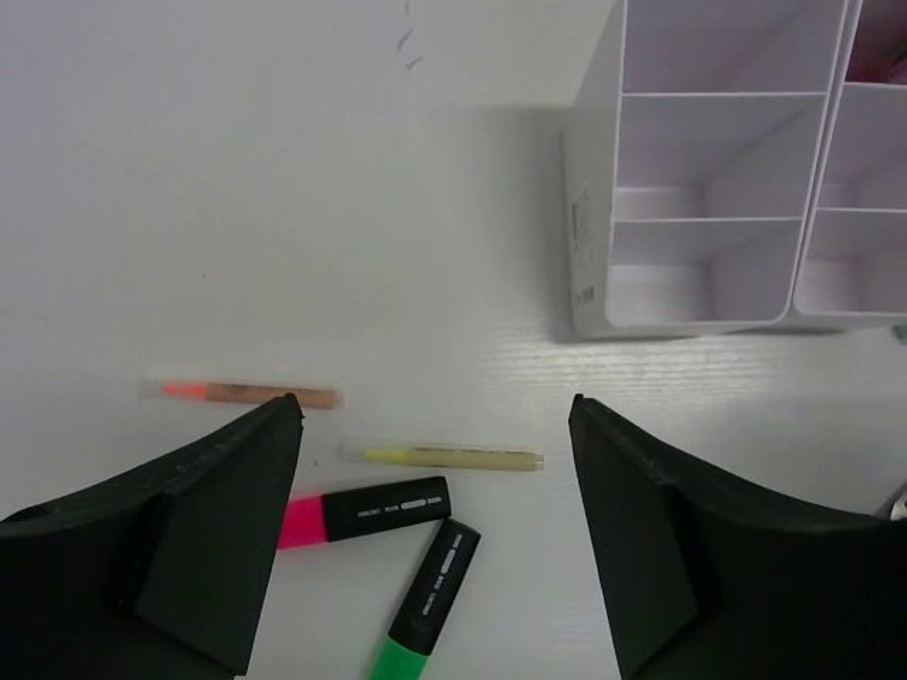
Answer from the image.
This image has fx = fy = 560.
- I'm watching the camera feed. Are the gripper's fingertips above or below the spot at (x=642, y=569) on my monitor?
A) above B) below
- A
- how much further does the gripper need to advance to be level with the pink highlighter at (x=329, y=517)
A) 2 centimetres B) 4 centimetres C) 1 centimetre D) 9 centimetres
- B
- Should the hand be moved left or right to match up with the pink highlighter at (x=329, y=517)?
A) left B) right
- A
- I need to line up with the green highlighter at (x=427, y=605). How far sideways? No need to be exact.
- left: 1 centimetre
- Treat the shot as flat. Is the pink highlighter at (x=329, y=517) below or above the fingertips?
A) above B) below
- B
